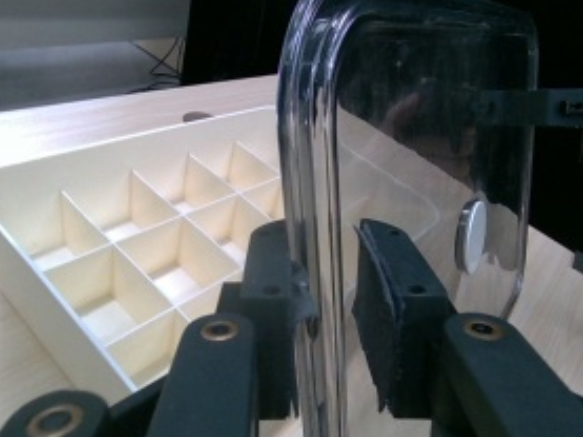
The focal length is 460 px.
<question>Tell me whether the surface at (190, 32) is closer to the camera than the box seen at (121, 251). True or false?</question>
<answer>False.</answer>
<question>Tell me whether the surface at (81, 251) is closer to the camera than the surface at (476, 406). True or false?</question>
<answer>False.</answer>
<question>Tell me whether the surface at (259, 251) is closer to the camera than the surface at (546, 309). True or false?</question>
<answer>True.</answer>
